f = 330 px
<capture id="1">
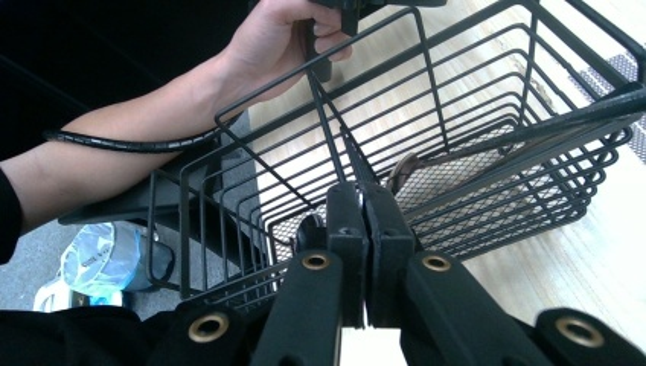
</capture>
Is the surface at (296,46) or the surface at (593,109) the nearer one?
the surface at (593,109)
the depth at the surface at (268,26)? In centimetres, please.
about 25.9 cm
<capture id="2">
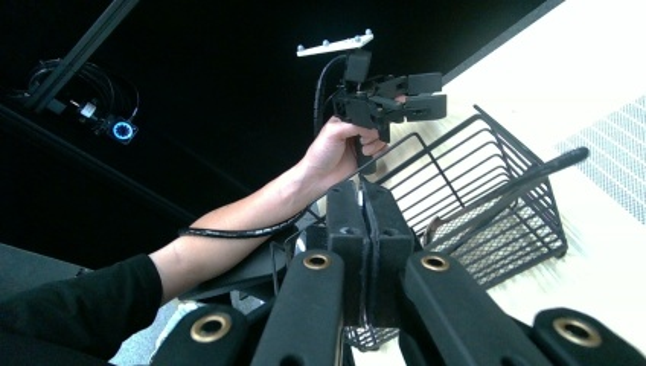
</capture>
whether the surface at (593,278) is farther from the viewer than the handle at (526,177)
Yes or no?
yes
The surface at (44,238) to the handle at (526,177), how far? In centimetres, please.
about 128.8 cm
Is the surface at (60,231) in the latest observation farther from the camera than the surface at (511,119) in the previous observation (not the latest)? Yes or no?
yes
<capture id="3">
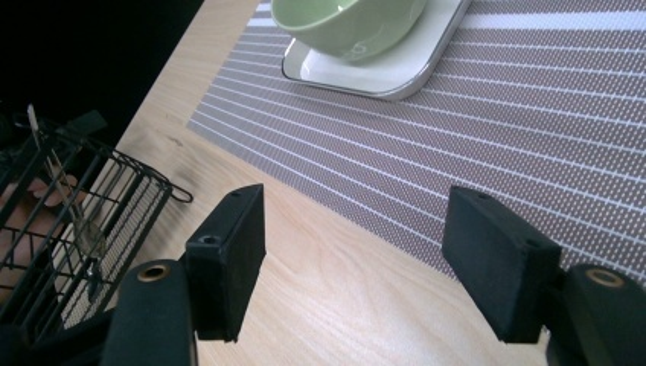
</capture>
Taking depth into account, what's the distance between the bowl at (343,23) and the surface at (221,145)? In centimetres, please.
about 19.8 cm
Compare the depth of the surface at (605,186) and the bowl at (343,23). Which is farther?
the bowl at (343,23)
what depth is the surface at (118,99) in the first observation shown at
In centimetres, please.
about 107.4 cm
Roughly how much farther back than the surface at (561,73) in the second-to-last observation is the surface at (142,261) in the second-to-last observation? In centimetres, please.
about 8.3 cm
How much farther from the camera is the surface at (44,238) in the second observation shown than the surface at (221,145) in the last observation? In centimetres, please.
66.5 cm
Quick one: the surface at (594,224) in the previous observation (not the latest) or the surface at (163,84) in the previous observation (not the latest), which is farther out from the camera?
the surface at (163,84) in the previous observation (not the latest)
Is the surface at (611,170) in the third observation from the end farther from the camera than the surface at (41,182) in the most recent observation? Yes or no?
no
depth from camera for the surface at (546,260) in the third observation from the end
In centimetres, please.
about 21.0 cm
